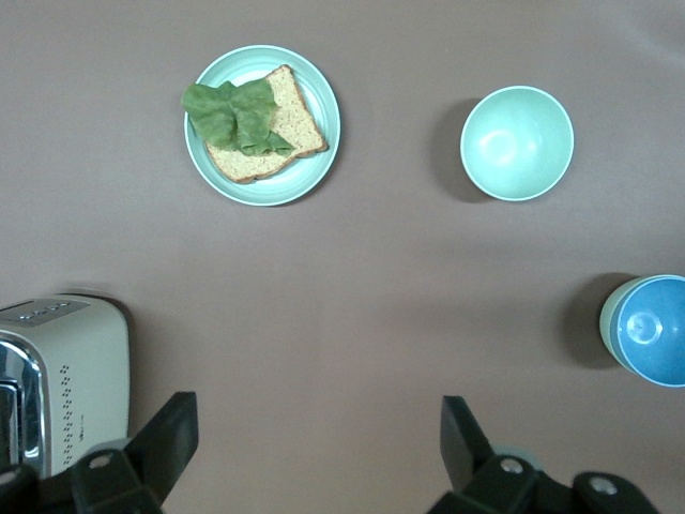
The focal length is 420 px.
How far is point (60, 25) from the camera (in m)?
0.539
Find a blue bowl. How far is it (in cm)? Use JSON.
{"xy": [643, 315], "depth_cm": 55.7}
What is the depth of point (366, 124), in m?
0.547
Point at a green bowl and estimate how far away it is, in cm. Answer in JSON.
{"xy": [517, 134], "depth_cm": 53.5}
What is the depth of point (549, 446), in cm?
59.6
